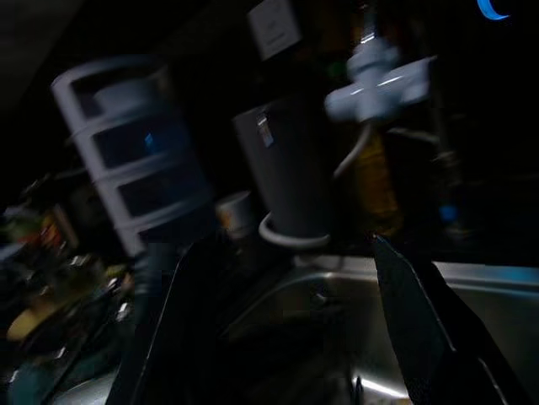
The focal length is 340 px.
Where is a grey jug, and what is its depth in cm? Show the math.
Position in the image: (290, 169)
Opposite edges: (269, 103), (305, 248)
Apparent span = √((305 - 269)² + (248 - 103)²) = 149 px
True span ≈ 21.8 cm
Distance from the camera = focal length · true span / apparent span = 340 · 21.8 / 149 = 49.7 cm
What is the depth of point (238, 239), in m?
0.664
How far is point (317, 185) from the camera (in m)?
0.518
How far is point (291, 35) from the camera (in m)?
0.552
